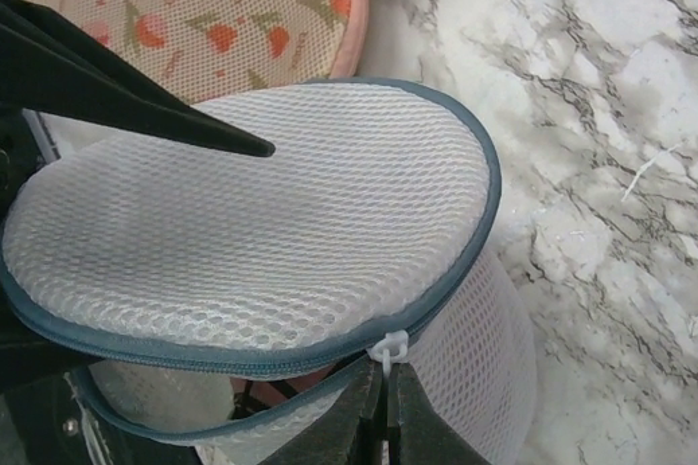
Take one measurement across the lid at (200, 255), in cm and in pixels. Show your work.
True size ≈ 14.2 cm
Edge pixels: (20, 319), (495, 153)
Apparent size = √((495 − 20)² + (319 − 153)²) = 503 px
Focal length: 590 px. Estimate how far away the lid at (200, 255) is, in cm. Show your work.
Distance from the camera = focal length × true size ÷ apparent size = 590 × 14.2 ÷ 503 = 16.7 cm
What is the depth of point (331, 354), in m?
0.14
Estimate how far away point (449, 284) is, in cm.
15.7
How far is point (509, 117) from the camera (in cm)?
32.4
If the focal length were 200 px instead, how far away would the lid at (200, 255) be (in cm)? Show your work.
Distance from the camera = focal length × true size ÷ apparent size = 200 × 14.2 ÷ 503 = 5.6 cm
